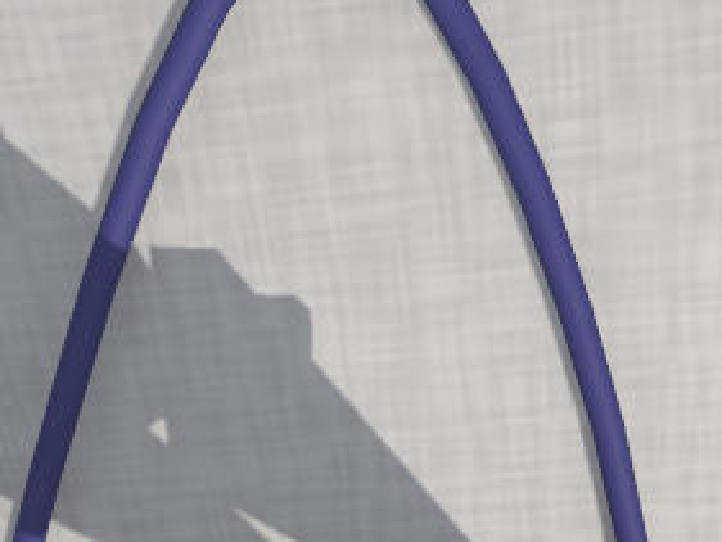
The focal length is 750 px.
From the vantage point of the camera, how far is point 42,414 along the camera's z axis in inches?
6.33

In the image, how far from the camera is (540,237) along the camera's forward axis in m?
0.135

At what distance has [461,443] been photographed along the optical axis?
0.150 meters

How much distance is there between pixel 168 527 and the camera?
163 millimetres

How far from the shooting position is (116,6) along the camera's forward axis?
143 mm

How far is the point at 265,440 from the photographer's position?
0.156 metres

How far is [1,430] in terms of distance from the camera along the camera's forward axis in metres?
0.163
